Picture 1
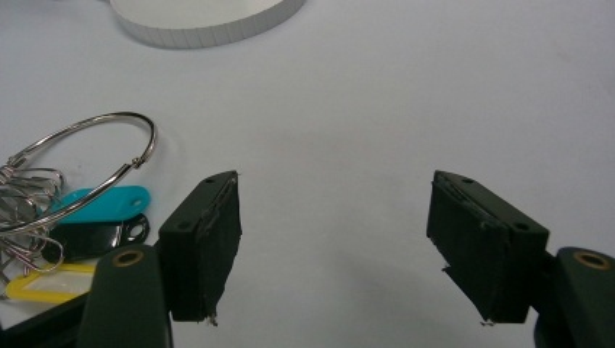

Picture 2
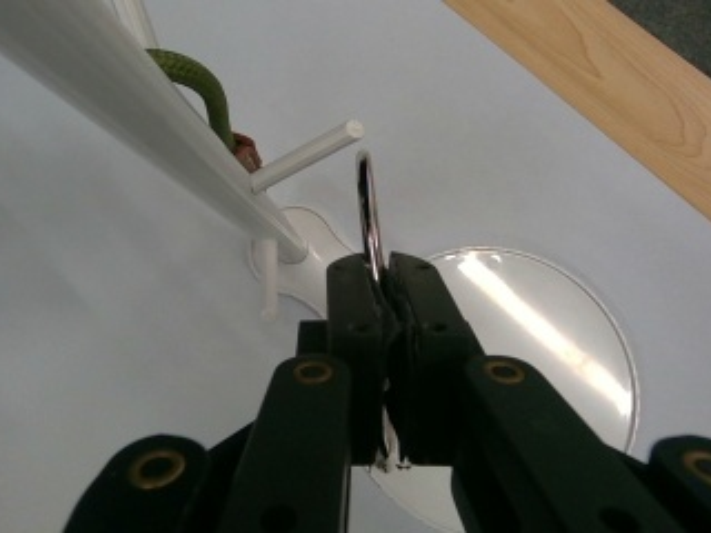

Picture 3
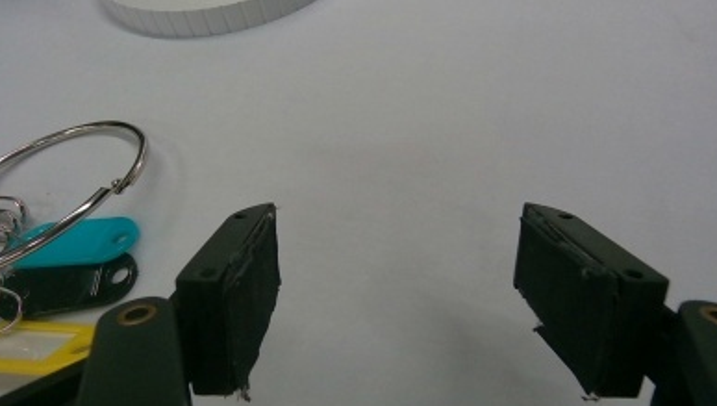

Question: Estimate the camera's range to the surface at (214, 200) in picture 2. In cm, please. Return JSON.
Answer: {"estimate_cm": 17.0}

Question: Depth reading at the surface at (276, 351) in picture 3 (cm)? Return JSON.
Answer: {"estimate_cm": 13.0}

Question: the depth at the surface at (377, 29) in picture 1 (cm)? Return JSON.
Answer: {"estimate_cm": 23.1}

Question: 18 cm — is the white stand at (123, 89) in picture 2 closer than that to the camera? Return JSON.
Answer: {"estimate": true}

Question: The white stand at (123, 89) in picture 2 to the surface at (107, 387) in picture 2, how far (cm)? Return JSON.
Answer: {"estimate_cm": 27.8}

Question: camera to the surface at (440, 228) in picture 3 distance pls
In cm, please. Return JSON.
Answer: {"estimate_cm": 14.9}

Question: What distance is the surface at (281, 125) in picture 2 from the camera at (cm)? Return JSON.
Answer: {"estimate_cm": 33.4}

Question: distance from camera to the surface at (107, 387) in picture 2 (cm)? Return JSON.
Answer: {"estimate_cm": 31.9}

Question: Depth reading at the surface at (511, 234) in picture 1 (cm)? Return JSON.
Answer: {"estimate_cm": 6.6}

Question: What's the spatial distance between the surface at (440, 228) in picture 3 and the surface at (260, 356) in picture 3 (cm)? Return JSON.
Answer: {"estimate_cm": 7.6}

